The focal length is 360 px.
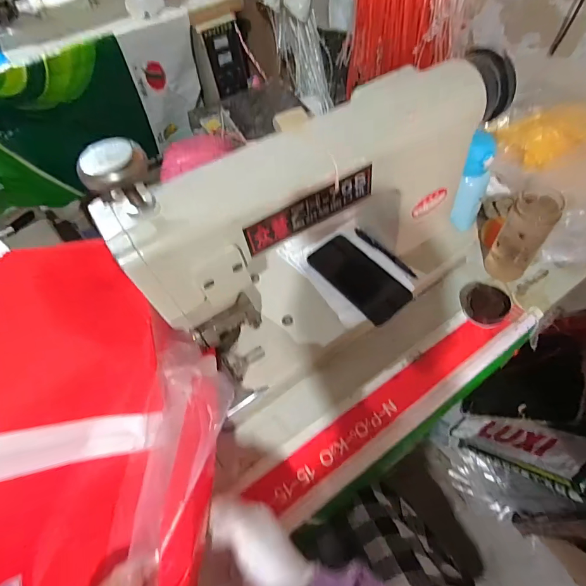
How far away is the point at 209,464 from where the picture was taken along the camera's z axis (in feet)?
1.193

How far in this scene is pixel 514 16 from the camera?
2.426 feet

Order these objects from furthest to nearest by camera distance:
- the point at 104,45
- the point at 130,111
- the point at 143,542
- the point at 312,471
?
the point at 130,111, the point at 104,45, the point at 312,471, the point at 143,542

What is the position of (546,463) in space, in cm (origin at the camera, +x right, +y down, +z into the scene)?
(56.4, 37.8, 73.8)

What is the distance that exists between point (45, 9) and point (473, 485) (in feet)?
6.400

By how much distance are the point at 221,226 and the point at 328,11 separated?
3.882 ft

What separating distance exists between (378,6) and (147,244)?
833 millimetres

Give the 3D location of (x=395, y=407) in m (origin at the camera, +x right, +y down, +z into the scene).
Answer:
(0.145, 0.160, 0.487)

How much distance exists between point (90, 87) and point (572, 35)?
53.42 inches

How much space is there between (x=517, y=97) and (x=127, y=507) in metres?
1.026

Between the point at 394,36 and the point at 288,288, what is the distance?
694 millimetres

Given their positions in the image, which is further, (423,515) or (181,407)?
(423,515)

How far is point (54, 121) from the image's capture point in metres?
1.301

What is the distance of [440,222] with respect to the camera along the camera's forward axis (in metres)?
0.556

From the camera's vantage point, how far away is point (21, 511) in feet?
1.042

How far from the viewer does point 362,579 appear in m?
0.304

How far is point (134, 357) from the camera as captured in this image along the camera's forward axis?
0.408m

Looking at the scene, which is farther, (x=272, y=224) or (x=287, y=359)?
(x=287, y=359)

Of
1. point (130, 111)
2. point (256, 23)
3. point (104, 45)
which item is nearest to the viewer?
point (104, 45)

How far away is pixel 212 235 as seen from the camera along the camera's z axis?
1.157 feet

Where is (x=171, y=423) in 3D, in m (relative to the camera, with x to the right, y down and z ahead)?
(-0.125, 0.140, 0.400)

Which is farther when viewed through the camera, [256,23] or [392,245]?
[256,23]

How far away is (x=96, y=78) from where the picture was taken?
4.213 ft
